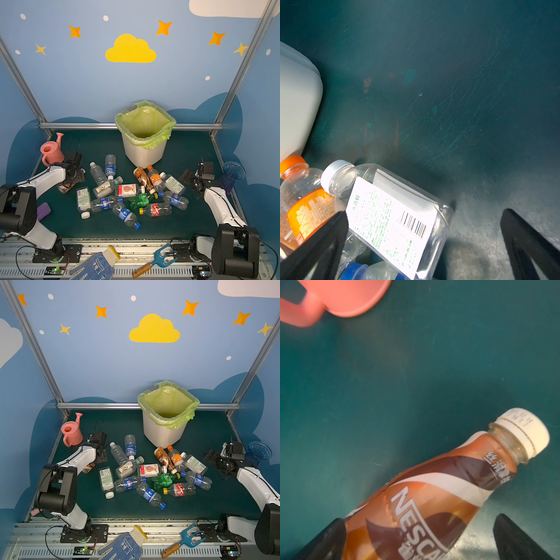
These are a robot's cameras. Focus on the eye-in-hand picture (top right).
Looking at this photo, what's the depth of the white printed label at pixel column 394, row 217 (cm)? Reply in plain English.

The white printed label at pixel column 394, row 217 has a depth from the camera of 15.2 cm.

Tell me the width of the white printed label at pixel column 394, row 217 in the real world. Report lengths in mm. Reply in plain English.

A gripper closing on the white printed label at pixel column 394, row 217 needs an opening of about 91 mm.

